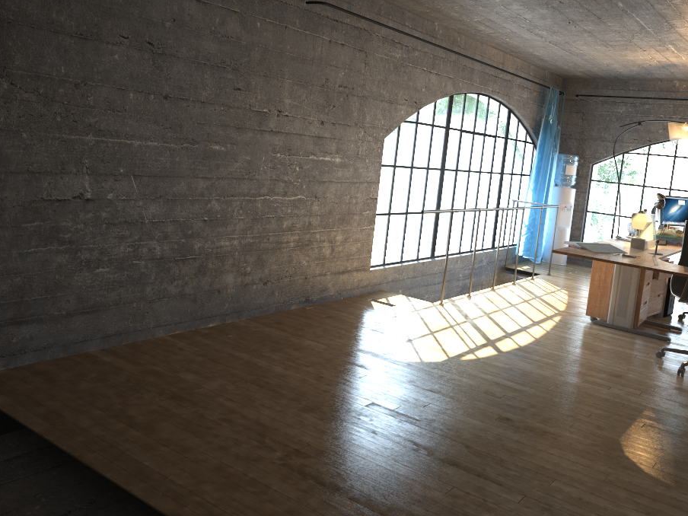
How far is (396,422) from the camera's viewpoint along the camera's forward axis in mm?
3307

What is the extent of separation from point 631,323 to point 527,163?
23.1m

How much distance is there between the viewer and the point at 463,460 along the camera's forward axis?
2989mm

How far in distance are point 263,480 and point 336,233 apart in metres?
3.05

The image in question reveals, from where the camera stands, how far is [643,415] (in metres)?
3.77

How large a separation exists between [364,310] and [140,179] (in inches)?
87.9

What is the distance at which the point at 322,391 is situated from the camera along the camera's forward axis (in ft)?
11.8

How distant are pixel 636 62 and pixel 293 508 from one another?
6531 mm

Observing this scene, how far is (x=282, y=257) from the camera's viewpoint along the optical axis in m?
5.00

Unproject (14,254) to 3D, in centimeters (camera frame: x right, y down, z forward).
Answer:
(-163, -2, 333)

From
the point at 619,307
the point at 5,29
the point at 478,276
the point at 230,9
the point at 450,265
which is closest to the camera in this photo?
the point at 5,29

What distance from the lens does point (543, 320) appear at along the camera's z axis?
5741mm

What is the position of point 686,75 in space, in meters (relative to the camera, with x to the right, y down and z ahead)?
(4.03, -2.14, 7.78)

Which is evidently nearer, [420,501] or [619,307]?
[420,501]

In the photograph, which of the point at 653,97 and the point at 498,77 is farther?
the point at 653,97

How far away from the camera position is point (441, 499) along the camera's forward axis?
8.67 ft

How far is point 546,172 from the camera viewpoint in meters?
8.54

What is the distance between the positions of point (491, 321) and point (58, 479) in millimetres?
3686

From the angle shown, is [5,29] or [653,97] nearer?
[5,29]

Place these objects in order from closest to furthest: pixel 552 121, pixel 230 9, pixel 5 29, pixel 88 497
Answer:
1. pixel 88 497
2. pixel 5 29
3. pixel 230 9
4. pixel 552 121

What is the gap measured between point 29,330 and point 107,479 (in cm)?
129

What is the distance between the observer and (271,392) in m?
3.51

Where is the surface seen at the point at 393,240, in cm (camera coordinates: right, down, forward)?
(155, -54, 2100)
